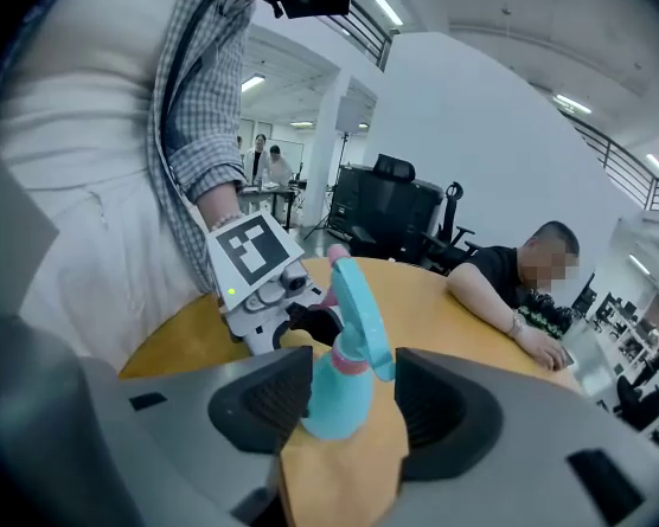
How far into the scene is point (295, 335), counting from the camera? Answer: approximately 302 mm
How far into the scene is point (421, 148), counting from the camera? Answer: approximately 1928 mm
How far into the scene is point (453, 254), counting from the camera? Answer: approximately 1599 mm
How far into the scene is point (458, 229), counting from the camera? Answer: approximately 1759 mm
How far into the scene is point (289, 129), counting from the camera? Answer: approximately 4151 mm
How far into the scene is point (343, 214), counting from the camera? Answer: approximately 2478 mm
